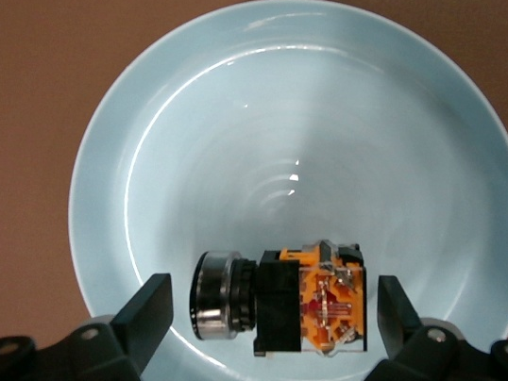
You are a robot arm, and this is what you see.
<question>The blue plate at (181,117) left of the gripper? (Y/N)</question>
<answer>Y.</answer>
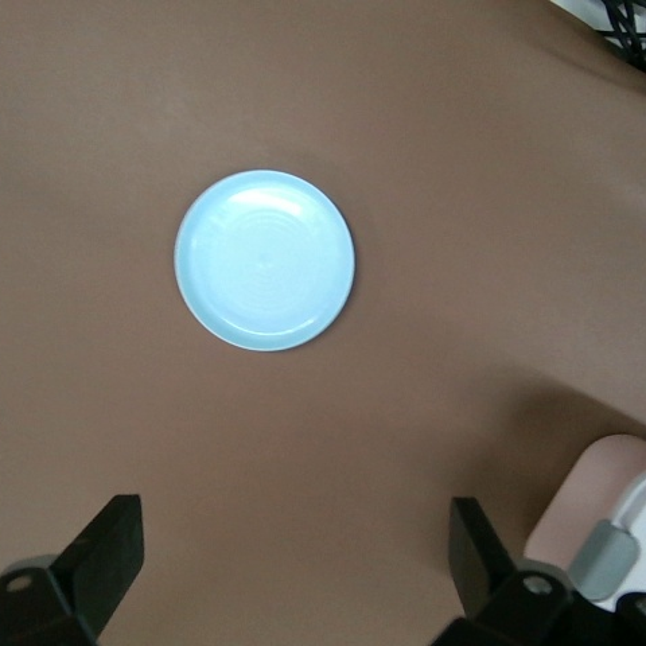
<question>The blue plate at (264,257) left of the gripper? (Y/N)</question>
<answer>Y.</answer>
